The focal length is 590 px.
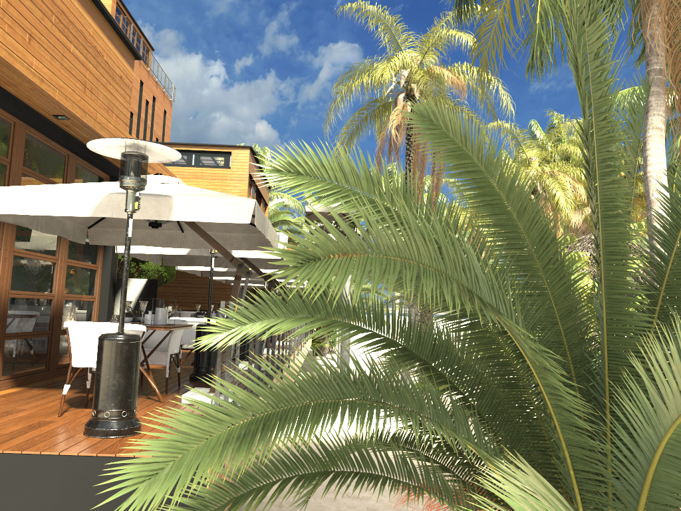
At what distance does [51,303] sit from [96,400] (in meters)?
3.46

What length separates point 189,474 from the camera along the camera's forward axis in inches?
93.2

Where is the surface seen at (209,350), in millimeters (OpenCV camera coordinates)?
(-1680, 1365, 7544)

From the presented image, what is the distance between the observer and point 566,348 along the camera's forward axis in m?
3.64

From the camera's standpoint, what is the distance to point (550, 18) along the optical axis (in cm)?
1038

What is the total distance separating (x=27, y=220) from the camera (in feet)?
19.4

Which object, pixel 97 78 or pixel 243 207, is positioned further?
pixel 97 78

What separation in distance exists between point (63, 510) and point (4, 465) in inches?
18.6

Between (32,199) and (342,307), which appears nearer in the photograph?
(342,307)

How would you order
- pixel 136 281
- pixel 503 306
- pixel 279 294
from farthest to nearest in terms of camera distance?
pixel 279 294 → pixel 136 281 → pixel 503 306

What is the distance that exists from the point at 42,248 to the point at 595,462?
6313 mm

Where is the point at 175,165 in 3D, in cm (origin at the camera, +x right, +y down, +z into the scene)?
(-632, -303, 2263)

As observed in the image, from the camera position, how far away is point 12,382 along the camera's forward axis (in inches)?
249

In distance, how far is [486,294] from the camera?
2704 millimetres

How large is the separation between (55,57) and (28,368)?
3548 millimetres

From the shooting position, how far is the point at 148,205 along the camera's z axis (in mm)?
5005

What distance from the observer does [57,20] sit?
22.1 feet

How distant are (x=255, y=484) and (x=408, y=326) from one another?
1.35 metres

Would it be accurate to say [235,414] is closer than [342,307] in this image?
Yes

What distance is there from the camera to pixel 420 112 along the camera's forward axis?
14.7 ft

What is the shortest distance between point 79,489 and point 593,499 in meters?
3.02

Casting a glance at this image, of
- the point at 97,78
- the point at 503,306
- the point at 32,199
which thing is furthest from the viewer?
the point at 97,78

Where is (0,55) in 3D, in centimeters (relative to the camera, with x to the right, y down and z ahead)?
(-287, -160, 499)
